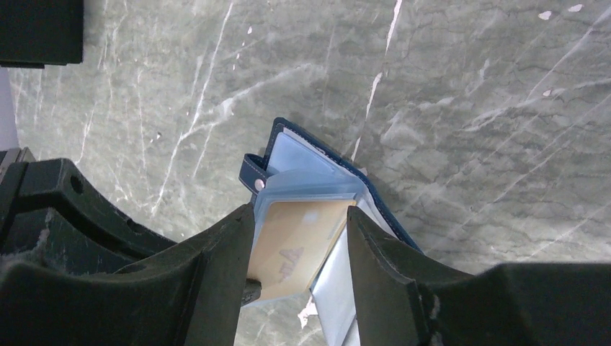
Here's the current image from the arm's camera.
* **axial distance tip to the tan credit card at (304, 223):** 0.009 metres
